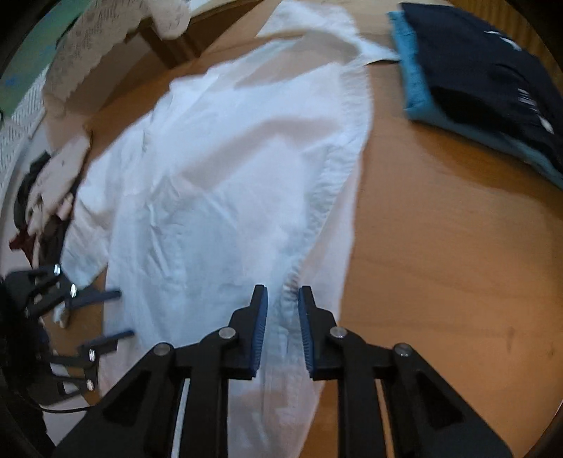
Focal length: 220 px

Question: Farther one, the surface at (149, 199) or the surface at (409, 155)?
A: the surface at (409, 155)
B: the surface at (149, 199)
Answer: B

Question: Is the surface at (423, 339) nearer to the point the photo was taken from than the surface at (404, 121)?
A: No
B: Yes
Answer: B

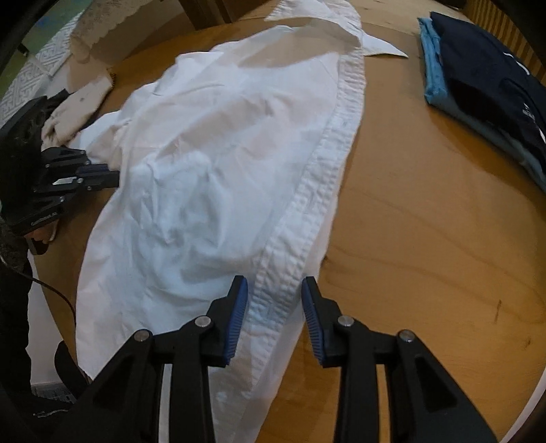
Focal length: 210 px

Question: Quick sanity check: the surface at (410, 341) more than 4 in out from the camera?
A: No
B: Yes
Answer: A

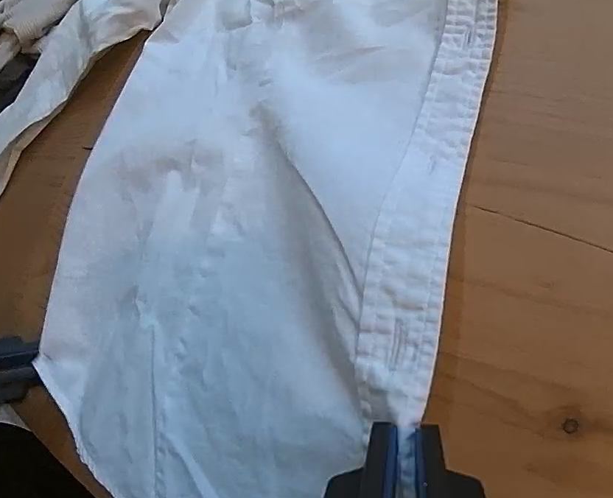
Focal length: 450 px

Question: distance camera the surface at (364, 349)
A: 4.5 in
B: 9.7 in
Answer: A

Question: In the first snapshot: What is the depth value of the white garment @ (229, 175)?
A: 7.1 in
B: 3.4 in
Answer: A

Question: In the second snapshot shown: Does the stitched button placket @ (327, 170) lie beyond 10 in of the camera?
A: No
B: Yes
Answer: A

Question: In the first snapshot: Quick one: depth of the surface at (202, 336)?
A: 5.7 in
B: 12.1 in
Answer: A

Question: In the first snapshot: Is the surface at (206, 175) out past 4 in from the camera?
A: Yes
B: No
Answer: A

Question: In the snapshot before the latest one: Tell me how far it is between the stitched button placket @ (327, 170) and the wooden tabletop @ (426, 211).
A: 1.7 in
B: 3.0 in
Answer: B

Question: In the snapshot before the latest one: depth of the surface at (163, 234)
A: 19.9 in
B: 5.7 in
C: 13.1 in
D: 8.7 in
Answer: B

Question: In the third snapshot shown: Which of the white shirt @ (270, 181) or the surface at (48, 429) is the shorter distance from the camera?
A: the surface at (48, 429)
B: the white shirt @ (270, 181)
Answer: B

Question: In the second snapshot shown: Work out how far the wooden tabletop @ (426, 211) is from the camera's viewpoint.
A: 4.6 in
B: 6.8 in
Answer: A

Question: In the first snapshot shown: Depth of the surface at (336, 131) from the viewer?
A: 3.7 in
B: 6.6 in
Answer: B

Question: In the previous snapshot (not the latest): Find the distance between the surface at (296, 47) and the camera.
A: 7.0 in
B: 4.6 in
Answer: A

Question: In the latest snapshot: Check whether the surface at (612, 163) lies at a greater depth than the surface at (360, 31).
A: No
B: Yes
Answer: A

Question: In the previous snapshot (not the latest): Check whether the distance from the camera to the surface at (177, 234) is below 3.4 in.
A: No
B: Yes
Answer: A

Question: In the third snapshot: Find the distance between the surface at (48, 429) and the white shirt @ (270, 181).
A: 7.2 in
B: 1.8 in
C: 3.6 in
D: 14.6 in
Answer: A

